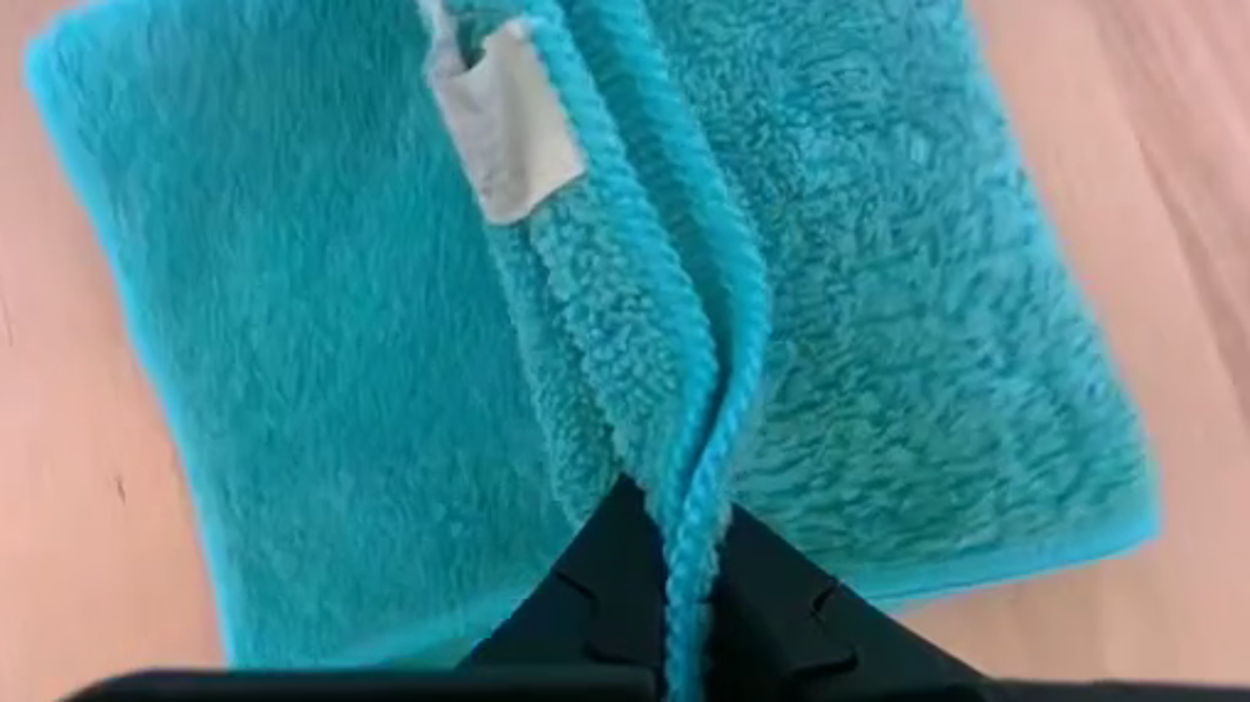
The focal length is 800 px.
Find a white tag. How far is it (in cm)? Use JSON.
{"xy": [504, 116], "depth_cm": 11.4}
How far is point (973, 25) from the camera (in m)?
0.142
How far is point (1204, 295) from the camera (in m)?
0.135
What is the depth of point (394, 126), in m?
0.142
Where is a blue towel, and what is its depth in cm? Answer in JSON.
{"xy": [740, 266], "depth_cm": 10.6}
